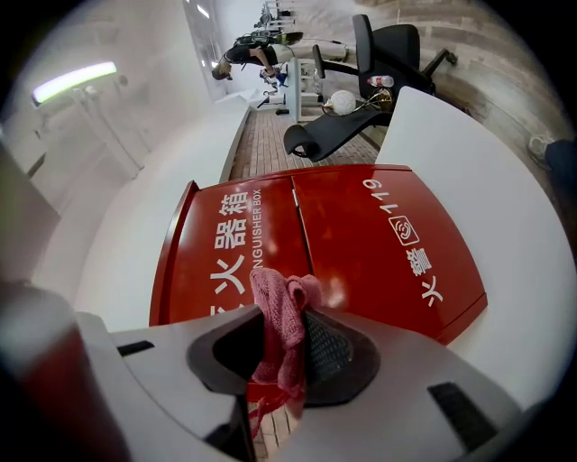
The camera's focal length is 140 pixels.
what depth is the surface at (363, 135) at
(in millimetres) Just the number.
1227
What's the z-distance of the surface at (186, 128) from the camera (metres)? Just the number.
1.628
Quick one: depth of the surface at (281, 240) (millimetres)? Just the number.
169
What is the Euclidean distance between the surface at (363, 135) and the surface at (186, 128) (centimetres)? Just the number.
267.7
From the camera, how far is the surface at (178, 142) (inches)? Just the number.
50.4
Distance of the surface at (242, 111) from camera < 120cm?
No.
